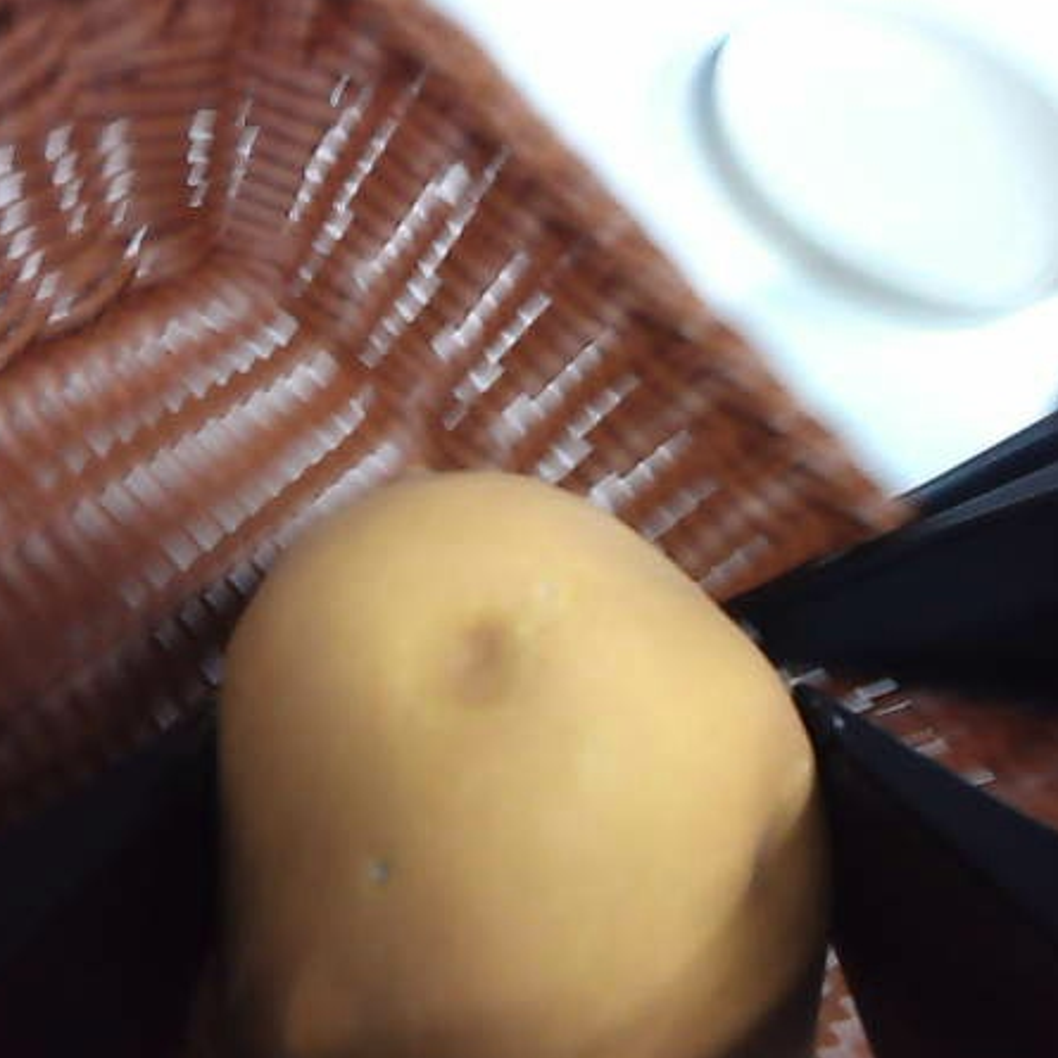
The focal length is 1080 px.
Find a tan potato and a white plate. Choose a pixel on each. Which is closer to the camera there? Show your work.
Tan potato: at (526, 838), depth ≈ 8.4 cm
White plate: at (816, 120), depth ≈ 51.9 cm
Depths: 8.4 < 51.9
Closer to the camera: tan potato
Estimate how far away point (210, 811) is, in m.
0.114
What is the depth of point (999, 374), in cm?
46.5
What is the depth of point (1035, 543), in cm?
15.5
